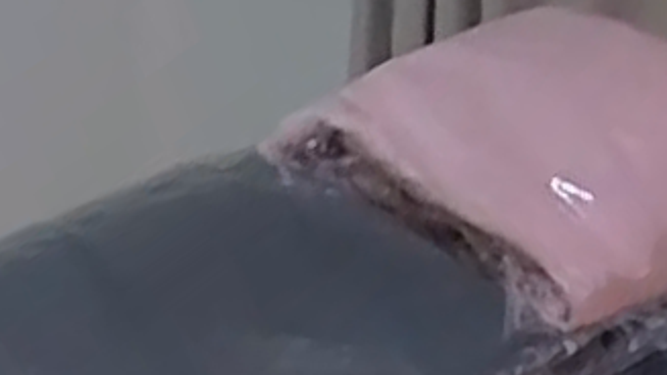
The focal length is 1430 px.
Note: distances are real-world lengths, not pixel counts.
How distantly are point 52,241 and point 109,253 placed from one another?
2.7cm

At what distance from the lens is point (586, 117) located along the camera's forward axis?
28.85 inches

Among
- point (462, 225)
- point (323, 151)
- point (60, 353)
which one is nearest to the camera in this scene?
point (60, 353)

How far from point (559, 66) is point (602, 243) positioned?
5.56 inches

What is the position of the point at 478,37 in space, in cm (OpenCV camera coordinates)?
(7.9, -8.2, 78.0)

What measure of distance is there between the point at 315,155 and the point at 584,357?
17.4 centimetres

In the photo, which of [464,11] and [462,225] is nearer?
[462,225]

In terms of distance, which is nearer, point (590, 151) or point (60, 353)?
point (60, 353)

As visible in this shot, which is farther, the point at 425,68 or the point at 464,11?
the point at 464,11

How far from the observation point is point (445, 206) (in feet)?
2.205

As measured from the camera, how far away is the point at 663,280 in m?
0.674

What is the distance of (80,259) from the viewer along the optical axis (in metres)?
0.632

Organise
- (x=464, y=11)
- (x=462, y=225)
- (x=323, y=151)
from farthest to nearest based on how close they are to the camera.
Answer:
(x=464, y=11), (x=323, y=151), (x=462, y=225)

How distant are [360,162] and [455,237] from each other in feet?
0.240

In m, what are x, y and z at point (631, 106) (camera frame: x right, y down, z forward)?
(0.156, -0.042, 0.744)

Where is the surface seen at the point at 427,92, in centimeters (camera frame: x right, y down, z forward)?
(4.9, -4.9, 74.0)

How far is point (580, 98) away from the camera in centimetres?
74.3

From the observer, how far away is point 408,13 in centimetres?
194.5

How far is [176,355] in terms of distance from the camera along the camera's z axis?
0.606 metres

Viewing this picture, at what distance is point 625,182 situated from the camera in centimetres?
69.4

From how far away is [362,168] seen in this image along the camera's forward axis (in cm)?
72.0

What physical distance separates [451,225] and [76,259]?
0.567ft

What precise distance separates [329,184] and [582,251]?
14.9cm
